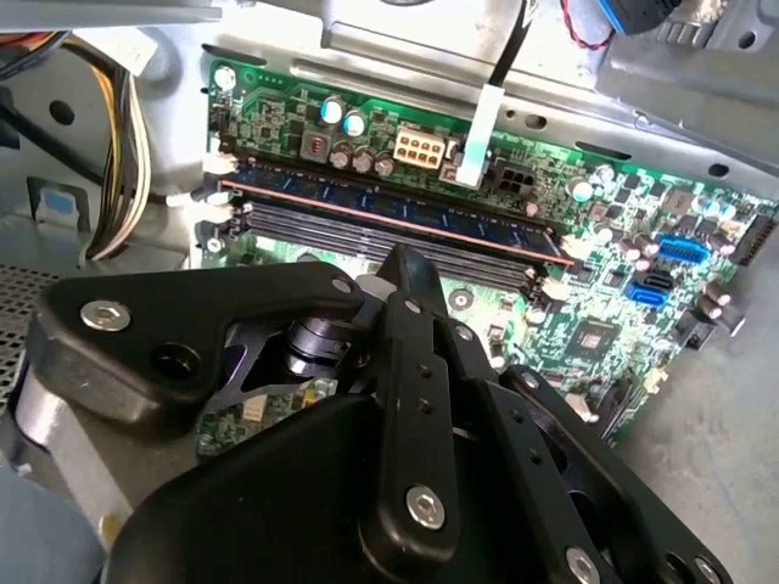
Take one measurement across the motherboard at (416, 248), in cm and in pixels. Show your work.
Real size ≈ 23.5 cm
Endpoints: (231, 201), (737, 331)
Apparent size = √((737 - 231)² + (331 - 201)²) = 522 px
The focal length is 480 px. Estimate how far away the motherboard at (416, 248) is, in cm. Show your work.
Depth = focal length · real size / apparent size = 480 · 23.5 / 522 = 21.6 cm
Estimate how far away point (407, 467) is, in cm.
6.7
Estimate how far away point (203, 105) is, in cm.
20.1
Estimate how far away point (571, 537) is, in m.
0.07
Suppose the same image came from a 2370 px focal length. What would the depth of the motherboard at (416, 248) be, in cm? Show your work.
Depth = focal length · real size / apparent size = 2370 · 23.5 / 522 = 106.7 cm
